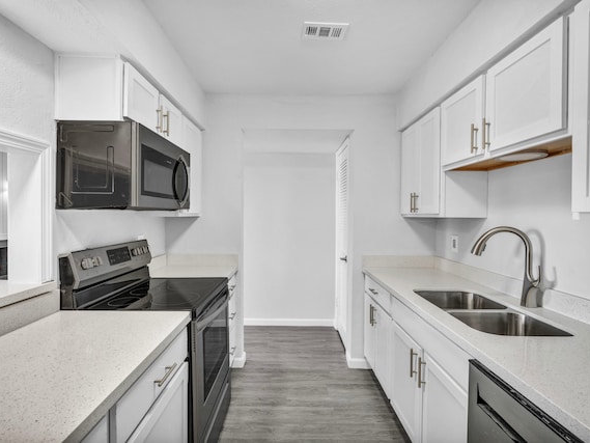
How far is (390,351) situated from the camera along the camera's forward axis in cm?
226

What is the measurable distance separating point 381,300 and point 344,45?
172 centimetres

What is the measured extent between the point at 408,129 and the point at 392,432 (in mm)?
2185

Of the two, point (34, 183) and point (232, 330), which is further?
point (232, 330)

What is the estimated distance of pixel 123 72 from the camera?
62.7 inches

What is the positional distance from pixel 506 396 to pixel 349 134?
8.17ft

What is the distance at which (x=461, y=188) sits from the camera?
2.24 meters

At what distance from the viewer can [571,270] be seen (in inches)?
60.8

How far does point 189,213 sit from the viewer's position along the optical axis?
2713 millimetres

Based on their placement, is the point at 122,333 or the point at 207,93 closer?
the point at 122,333

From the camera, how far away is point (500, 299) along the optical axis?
1855 millimetres

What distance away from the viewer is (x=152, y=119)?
6.26ft

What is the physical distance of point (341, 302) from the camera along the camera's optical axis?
12.6 feet

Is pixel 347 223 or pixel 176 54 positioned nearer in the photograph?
pixel 176 54

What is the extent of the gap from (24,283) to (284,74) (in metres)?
2.06

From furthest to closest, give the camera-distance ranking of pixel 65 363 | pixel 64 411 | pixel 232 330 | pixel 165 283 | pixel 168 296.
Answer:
pixel 232 330 > pixel 165 283 > pixel 168 296 > pixel 65 363 > pixel 64 411

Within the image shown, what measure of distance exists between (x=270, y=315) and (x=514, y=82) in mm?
3462

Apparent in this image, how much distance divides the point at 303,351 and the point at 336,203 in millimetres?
1699

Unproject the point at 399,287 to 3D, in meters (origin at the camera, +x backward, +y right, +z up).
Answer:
(-2.16, 0.65, -0.41)

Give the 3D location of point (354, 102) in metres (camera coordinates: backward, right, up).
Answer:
(-3.03, 0.51, 1.03)

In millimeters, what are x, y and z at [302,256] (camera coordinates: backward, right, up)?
(-4225, 86, -427)

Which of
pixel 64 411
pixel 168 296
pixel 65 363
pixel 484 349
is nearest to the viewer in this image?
pixel 64 411

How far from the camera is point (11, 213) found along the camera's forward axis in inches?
58.5
